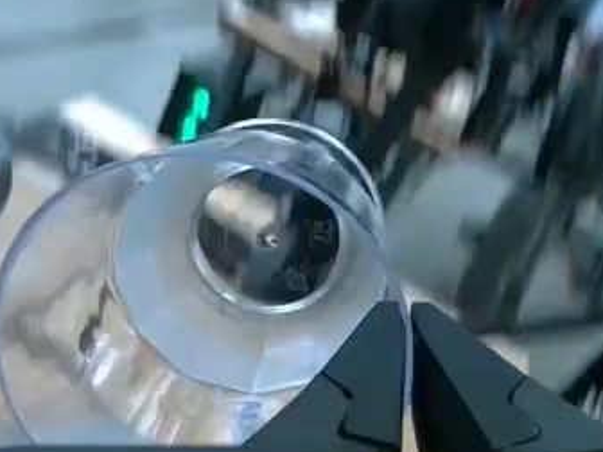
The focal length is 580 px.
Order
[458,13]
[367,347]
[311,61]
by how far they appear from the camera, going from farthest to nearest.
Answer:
[311,61]
[458,13]
[367,347]

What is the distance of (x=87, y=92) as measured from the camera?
2553mm

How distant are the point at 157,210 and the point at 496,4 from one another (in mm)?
254

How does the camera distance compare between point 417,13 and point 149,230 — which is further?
point 417,13

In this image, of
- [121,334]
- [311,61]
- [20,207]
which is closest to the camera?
[121,334]

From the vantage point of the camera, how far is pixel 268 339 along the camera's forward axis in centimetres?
15.9

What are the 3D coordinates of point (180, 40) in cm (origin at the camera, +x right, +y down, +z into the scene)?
(-69.1, -107.7, 346.3)

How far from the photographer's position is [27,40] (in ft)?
8.80

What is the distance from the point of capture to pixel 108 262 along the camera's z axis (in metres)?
0.15

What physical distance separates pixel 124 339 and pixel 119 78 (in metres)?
2.83

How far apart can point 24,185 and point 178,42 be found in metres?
3.18

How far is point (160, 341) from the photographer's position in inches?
6.07

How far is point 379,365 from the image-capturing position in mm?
77

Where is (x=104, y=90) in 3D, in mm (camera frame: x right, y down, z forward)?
(-845, -589, 2628)

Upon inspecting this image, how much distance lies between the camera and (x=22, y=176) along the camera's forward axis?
1.521ft

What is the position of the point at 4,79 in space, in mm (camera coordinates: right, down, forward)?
(-1133, -563, 2355)

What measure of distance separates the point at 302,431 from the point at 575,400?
710 millimetres

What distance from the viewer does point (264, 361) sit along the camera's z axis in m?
0.15

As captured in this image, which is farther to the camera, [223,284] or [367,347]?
[223,284]

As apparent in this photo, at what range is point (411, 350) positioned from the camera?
88mm

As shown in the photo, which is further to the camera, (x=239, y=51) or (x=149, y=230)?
(x=239, y=51)

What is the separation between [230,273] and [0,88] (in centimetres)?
244.5

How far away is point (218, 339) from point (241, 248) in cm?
2.6
